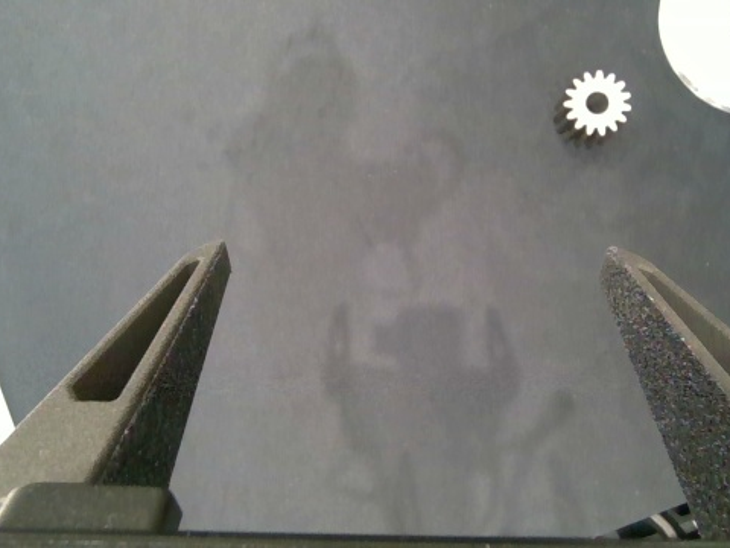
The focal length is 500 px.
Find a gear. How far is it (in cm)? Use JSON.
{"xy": [595, 105], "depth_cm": 32.8}
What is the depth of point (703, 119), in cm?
33.7
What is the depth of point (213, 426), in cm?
35.5
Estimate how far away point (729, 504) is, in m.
0.079
